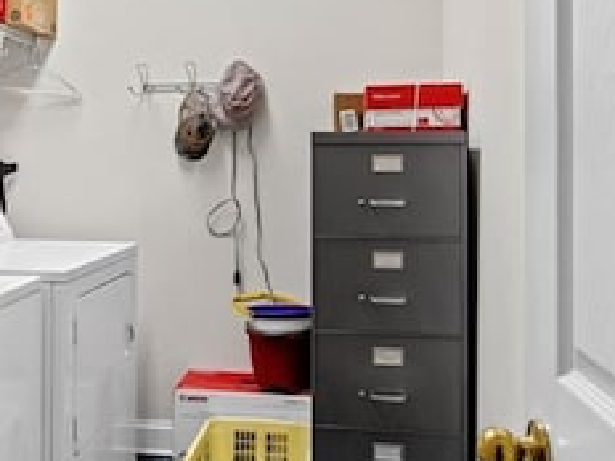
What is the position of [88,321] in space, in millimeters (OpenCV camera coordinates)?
(-730, 294, 2435)

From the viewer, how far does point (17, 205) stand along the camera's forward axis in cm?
320

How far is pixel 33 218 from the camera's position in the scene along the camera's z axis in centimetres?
320

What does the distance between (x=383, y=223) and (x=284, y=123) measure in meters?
1.00

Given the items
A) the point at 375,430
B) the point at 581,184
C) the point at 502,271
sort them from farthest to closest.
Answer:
the point at 375,430 > the point at 502,271 > the point at 581,184

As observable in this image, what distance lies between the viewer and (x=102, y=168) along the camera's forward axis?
317 cm

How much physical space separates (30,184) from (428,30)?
1.84 meters

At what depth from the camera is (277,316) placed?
2781 millimetres

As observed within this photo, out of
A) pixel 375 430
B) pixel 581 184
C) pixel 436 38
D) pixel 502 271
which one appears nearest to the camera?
pixel 581 184

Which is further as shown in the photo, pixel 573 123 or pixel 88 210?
pixel 88 210

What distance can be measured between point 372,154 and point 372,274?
1.19ft

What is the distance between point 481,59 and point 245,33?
121cm

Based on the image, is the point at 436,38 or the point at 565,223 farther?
the point at 436,38

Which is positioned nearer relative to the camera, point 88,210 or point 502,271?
point 502,271

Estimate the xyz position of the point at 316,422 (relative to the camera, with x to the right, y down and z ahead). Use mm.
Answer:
(18, 571, 2314)

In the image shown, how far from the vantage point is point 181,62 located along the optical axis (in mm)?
3117

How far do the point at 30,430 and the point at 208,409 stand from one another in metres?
0.81

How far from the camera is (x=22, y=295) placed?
6.69ft

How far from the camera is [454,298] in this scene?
228 cm

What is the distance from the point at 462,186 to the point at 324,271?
19.1 inches

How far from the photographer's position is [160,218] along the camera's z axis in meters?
3.18

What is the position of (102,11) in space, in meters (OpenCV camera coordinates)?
(-0.91, -0.96, 3.12)

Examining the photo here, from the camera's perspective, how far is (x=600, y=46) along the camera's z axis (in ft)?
2.27
